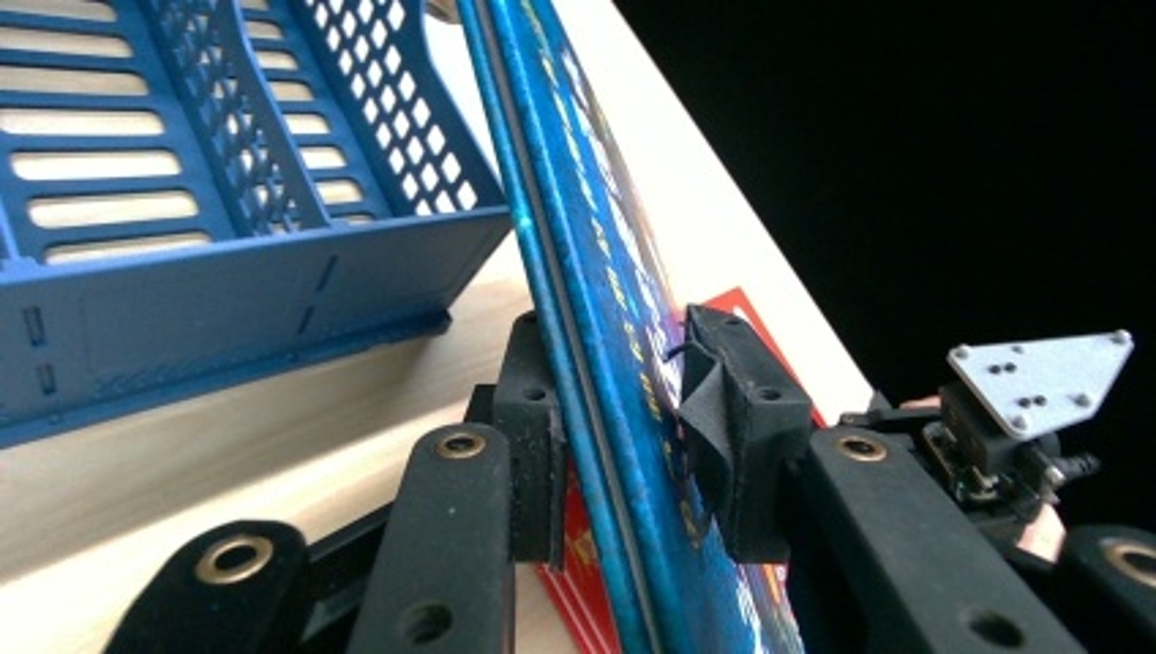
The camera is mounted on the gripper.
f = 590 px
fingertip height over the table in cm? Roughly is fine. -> 19 centimetres
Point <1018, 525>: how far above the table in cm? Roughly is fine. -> 13 centimetres
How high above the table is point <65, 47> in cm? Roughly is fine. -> 0 centimetres
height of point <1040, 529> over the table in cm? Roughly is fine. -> 14 centimetres
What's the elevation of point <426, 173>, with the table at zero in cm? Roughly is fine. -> 5 centimetres
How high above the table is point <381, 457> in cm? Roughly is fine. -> 0 centimetres
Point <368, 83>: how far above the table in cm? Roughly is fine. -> 4 centimetres
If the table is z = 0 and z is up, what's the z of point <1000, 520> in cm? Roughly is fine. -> 13 centimetres
